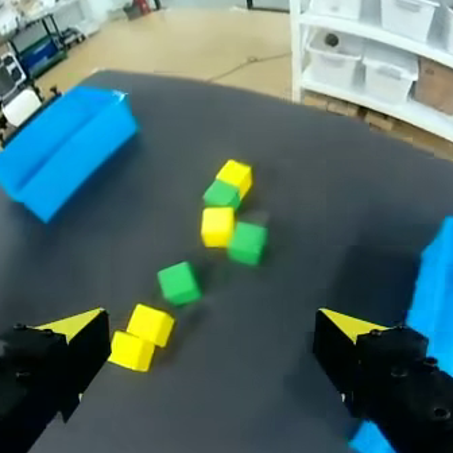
[request] What is the distance between the camera and the green cube?
(a) 11.8 centimetres
(b) 17.4 centimetres
(c) 25.7 centimetres
[reply] (c)
[request] How wide does the green cube measure?
(a) 3.5 centimetres
(b) 1.9 centimetres
(c) 6.3 centimetres
(d) 11.3 centimetres
[reply] (a)
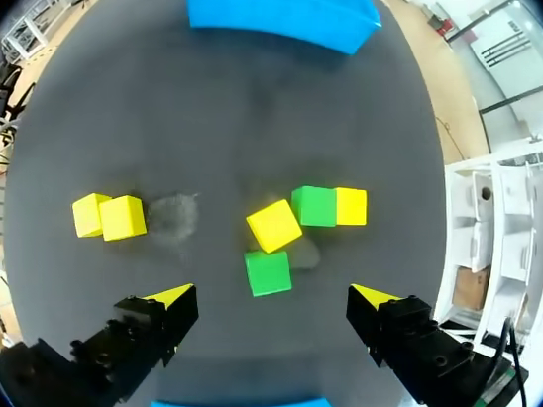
[request] What is the distance between the camera and the faint grey scuff?
(a) 10.0 centimetres
(b) 6.3 centimetres
(c) 15.9 centimetres
(d) 25.2 centimetres
[reply] (c)
[request] How wide does the loose green cube near [269, 272] measure?
(a) 3.0 centimetres
(b) 4.8 centimetres
(c) 7.4 centimetres
[reply] (a)
